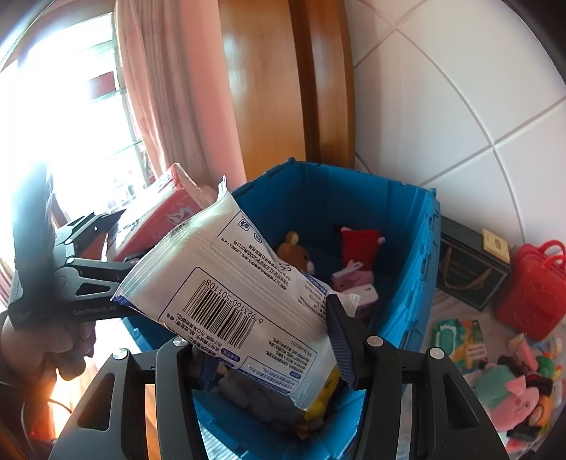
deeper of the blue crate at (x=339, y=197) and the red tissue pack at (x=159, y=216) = blue crate
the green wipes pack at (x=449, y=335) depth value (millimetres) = 375
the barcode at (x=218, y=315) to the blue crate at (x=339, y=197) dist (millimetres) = 544
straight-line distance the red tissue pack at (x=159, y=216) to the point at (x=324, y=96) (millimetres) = 571
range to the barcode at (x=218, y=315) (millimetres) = 81
